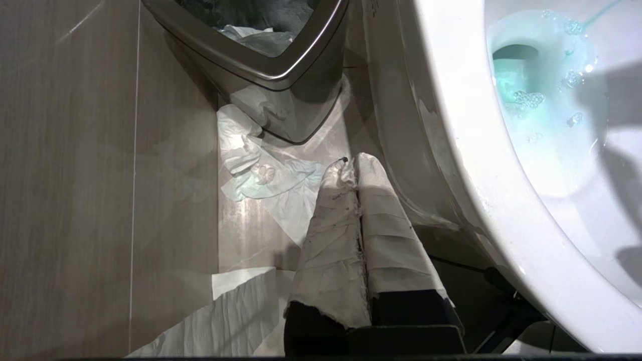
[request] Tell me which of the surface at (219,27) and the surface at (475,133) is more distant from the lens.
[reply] surface at (219,27)
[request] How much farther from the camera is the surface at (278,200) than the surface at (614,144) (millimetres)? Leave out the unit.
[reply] 281
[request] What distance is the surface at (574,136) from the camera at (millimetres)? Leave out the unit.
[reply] 401
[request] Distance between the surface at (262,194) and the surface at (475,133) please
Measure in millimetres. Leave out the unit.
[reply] 486
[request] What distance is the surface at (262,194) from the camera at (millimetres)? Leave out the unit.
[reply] 661
